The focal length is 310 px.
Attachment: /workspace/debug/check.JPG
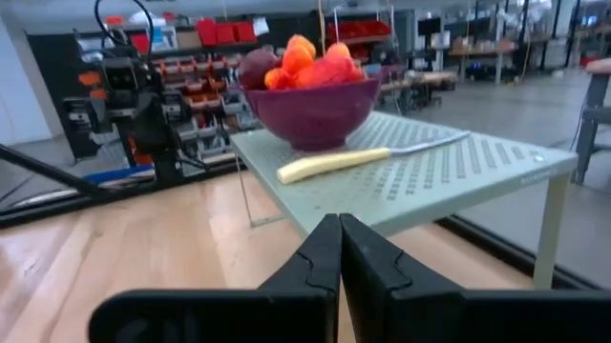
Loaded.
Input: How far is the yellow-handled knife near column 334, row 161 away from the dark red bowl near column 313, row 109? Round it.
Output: Straight line: 2 inches.
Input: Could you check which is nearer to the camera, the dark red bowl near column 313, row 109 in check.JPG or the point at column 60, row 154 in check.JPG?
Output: The closer one is the dark red bowl near column 313, row 109 in check.JPG.
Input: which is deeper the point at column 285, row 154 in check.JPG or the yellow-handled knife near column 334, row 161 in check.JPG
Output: The farther one is the point at column 285, row 154 in check.JPG.
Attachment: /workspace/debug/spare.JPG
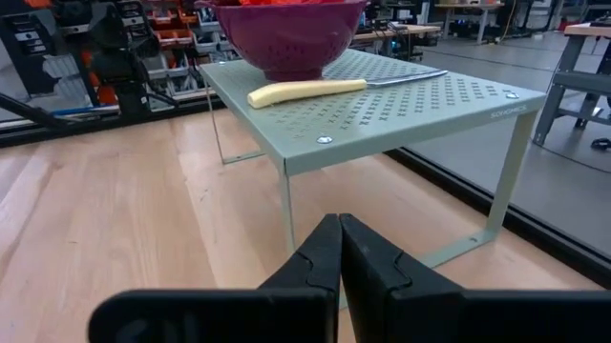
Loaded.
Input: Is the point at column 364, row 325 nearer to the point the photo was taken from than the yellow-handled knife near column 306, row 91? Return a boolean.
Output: true
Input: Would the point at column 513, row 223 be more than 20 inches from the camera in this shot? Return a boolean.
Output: false
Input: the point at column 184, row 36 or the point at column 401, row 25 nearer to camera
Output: The point at column 184, row 36, by the look of it.
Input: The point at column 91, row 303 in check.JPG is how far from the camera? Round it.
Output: 15 inches.
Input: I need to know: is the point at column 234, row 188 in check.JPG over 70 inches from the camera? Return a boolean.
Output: false
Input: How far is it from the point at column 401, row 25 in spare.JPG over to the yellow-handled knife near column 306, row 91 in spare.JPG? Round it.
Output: Just about 118 inches.
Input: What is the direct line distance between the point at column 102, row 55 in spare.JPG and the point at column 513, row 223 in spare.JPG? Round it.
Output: Around 28 inches, point to point.
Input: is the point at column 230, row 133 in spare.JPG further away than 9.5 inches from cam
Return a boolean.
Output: true
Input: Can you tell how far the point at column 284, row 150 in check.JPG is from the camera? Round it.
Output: The camera is 14 inches from the point at column 284, row 150 in check.JPG.
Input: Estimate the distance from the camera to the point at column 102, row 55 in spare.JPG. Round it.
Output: It's about 23 inches away.
